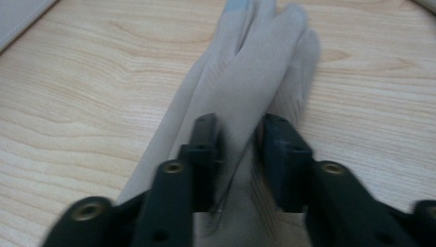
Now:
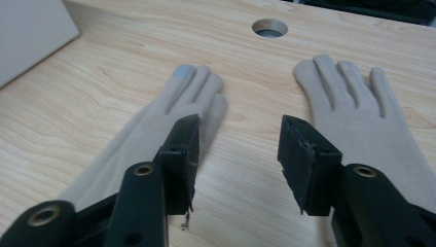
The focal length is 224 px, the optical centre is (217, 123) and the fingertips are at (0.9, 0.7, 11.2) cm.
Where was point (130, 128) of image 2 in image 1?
[188, 92]
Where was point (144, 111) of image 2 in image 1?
[200, 66]
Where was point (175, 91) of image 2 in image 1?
[239, 26]
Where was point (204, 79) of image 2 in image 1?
[274, 6]
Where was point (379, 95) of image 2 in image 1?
out of view
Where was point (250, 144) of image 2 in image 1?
[370, 89]
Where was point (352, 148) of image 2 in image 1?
out of view
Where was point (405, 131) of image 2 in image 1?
out of view
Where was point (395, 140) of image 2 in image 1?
out of view
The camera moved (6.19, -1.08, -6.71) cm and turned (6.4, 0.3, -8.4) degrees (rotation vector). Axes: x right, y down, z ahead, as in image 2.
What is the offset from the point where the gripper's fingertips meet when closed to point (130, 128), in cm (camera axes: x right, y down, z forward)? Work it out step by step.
Same point in image 1: (188, 92)
Lens distortion: small
With the camera's turn undone = (188, 92) rotated by (-6.4, -0.3, 8.4) degrees = (190, 113)
Disparity in x = 190 - 130 = 60 px
Pixels from centre = 190 - 217 = -27 px
Depth = (focal length * move right - pixels from centre * move ahead) / disparity = (224 * 6.19 - (-27) * (-6.71)) / 60 = (1386.56 - 181.17) / 60 = 1205.39 / 60 = 20.1 cm
Right of the camera = (x - centre x) * depth / focal length = (130 - 217) * 20.1 / 224 = -7.8 cm
Down from the camera = (y - centre y) * depth / focal length = (128 - 123) * 20.1 / 224 = 0.4 cm
Offset = (right, down, depth) - fingertips = (-7.8, 0.4, 20.1) - (0.9, 0.7, 11.2) = (-8.7, -0.3, 8.9) cm
Between the fingers? no
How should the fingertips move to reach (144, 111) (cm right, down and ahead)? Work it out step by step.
Same point in image 1: (200, 66)
Lens distortion: small
With the camera's turn undone = (200, 66) rotated by (-6.4, -0.3, 8.4) degrees = (206, 90)
Disparity in x = 206 - 144 = 62 px
Pixels from centre = 206 - 217 = -11 px
Depth = (focal length * move right - pixels from centre * move ahead) / disparity = (224 * 6.19 - (-11) * (-6.71)) / 62 = (1386.56 - 73.81) / 62 = 1312.75 / 62 = 21.2 cm
Right of the camera = (x - centre x) * depth / focal length = (144 - 217) * 21.2 / 224 = -6.9 cm
Down from the camera = (y - centre y) * depth / focal length = (111 - 123) * 21.2 / 224 = -1.1 cm
Offset = (right, down, depth) - fingertips = (-6.9, -1.1, 21.2) - (0.9, 0.7, 11.2) = (-7.8, -1.8, 10.0) cm
Between the fingers? no
